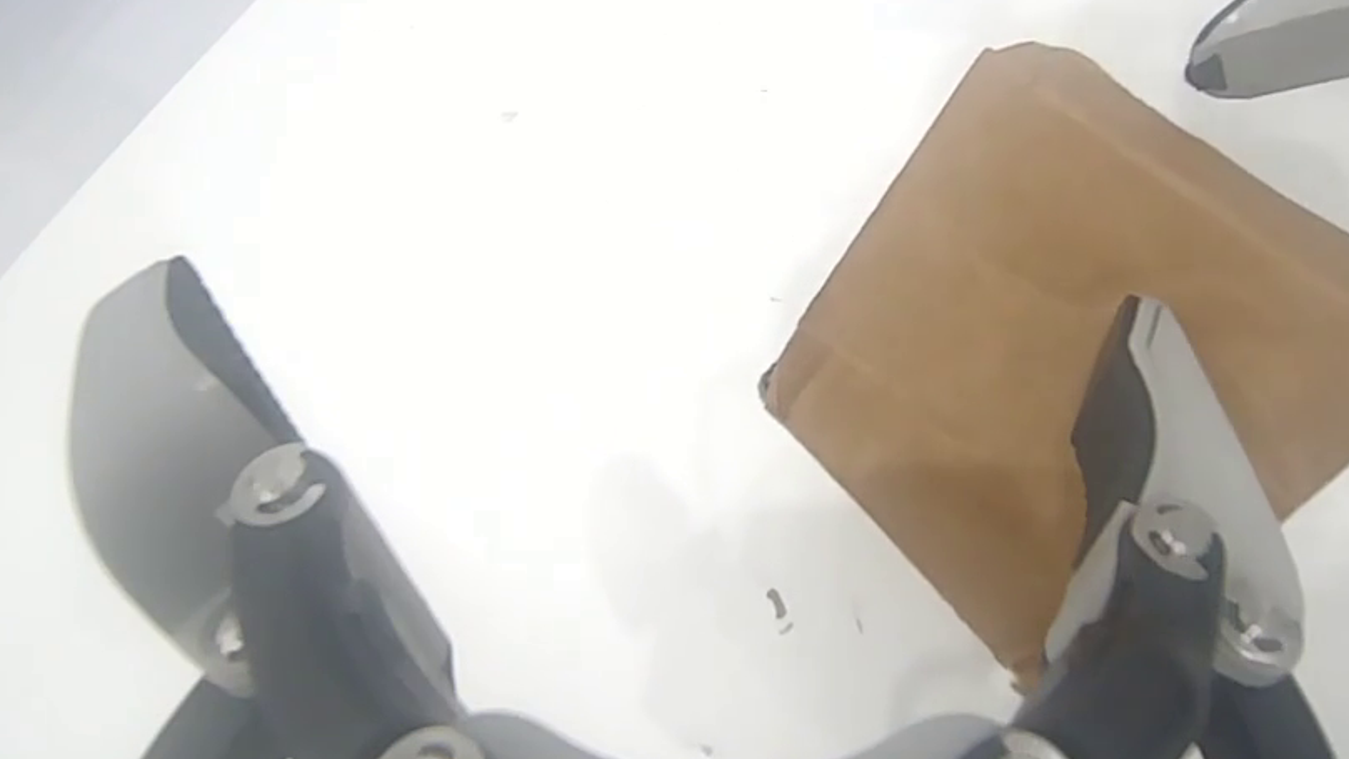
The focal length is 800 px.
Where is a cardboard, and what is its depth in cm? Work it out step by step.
Pixel: (934, 377)
Edges: (879, 524), (1255, 178)
Span in pixels = √((1255 − 879)² + (524 − 178)²) = 511 px
Actual span ≈ 8.0 cm
Depth = focal length × actual span / span in pixels = 800 × 8.0 / 511 = 12.5 cm
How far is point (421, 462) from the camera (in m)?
0.277
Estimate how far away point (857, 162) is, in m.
0.260
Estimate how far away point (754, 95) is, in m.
0.281
